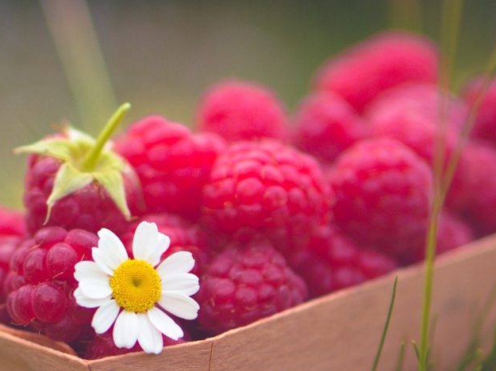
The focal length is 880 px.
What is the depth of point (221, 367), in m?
0.140
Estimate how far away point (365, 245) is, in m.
0.173
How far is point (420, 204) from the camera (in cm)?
16.9
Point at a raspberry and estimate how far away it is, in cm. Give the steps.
Pixel: (267, 195)
Opposite edges: (207, 184), (330, 207)
Apparent size = √((330 − 207)² + (207 − 184)²) = 125 px
Actual size ≈ 2.2 cm
Distance = focal length × actual size ÷ apparent size = 880 × 2.2 ÷ 125 = 15.5 cm
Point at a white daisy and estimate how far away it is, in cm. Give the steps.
Pixel: (138, 288)
Opposite edges: (96, 246), (182, 337)
Apparent size = √((182 − 96)² + (337 − 246)²) = 125 px
Actual size ≈ 2.0 cm
Distance = focal length × actual size ÷ apparent size = 880 × 2.0 ÷ 125 = 14.1 cm
